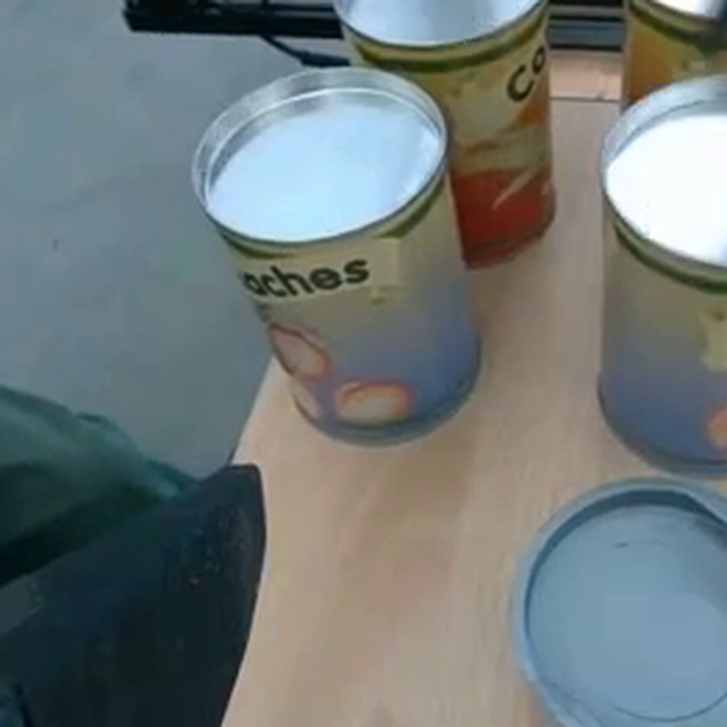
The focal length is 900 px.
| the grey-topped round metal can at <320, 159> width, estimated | 61 millimeters |
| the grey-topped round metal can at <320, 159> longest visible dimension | 115 millimeters |
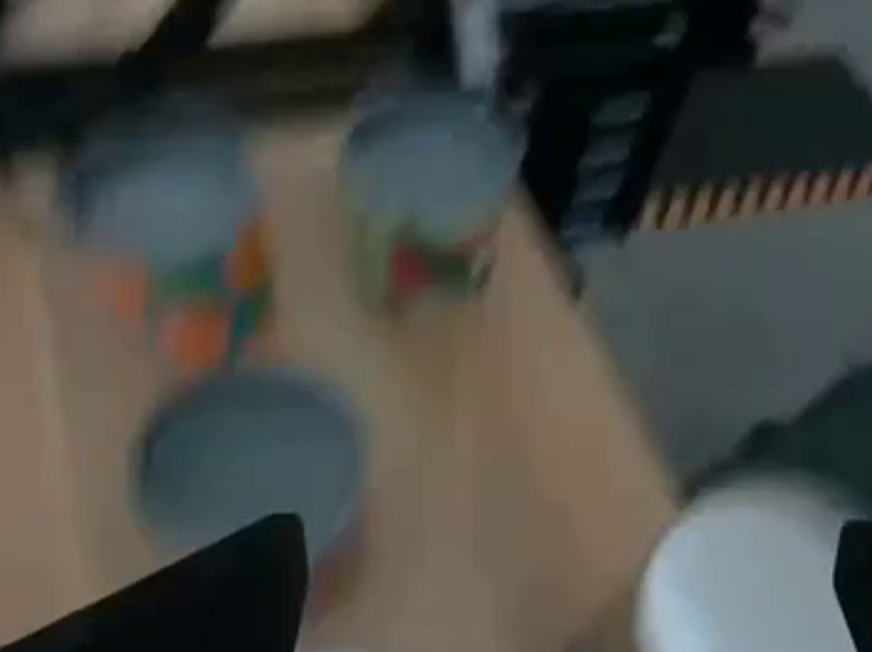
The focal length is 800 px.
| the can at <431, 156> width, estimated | 56 millimeters |
